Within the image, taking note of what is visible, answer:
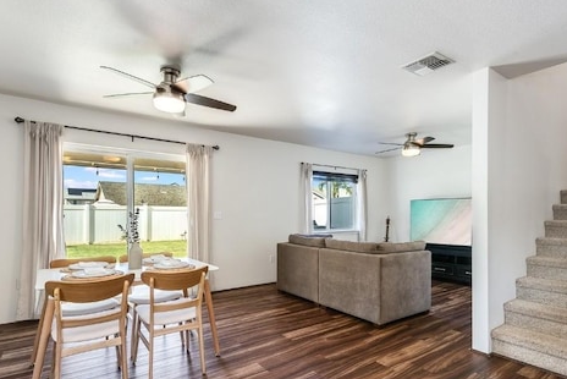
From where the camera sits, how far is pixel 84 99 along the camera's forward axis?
3756 millimetres

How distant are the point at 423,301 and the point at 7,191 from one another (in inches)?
198

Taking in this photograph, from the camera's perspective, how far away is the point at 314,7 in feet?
6.73

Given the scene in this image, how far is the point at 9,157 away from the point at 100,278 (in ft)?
8.21

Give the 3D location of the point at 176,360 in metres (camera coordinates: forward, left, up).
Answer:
(2.65, 0.92, -1.48)

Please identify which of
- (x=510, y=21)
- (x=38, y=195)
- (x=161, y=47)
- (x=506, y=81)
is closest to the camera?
(x=510, y=21)

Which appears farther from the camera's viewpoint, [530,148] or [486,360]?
[530,148]

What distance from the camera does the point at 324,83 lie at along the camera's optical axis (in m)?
3.27

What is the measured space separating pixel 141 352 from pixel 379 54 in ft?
11.0

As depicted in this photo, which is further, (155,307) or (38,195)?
(38,195)

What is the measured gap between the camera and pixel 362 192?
7032 mm

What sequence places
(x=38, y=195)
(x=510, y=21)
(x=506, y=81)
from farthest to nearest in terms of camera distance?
(x=38, y=195) > (x=506, y=81) > (x=510, y=21)

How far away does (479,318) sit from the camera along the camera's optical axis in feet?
9.04

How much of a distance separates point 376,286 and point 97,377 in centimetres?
268

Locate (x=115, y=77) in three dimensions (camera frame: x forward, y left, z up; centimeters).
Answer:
(313, 162, 107)

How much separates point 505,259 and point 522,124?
1.38 m

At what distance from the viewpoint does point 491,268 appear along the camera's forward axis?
9.11 ft

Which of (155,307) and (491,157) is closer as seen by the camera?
(155,307)

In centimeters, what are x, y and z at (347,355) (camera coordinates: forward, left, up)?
(271, -57, -148)

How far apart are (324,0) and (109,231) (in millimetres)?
3936

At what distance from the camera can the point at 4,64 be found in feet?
9.43

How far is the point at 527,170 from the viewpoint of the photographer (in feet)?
10.6

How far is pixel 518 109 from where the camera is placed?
3165 mm
